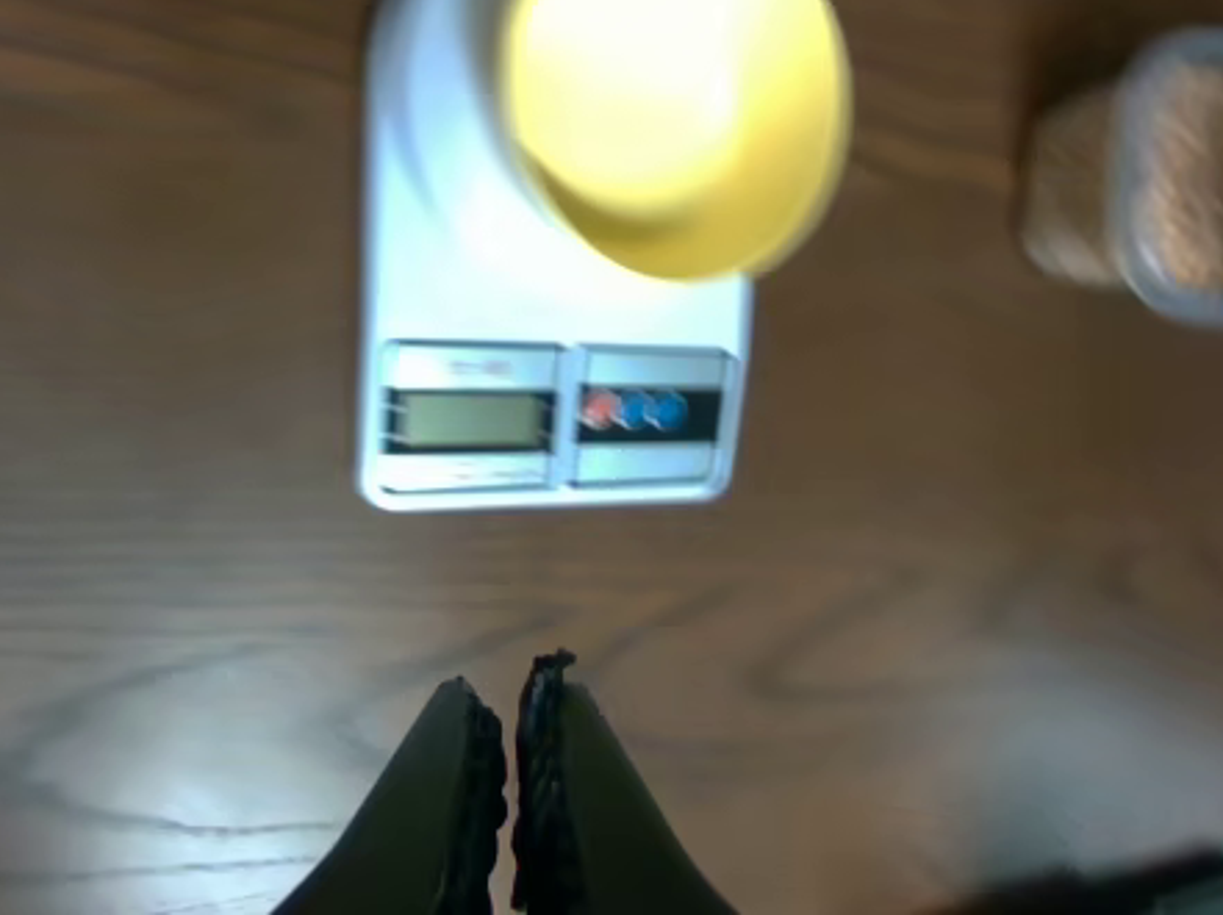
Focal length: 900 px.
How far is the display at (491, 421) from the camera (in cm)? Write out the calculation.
Physical size ≈ 5.4 cm
Endpoints: (400, 421), (544, 421)
Apparent size = 544 − 400 = 144 px
Depth = focal length × physical size ÷ apparent size = 900 × 5.4 ÷ 144 = 33.8 cm
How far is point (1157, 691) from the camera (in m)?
0.517
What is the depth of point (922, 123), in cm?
41.3
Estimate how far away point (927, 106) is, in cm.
41.3
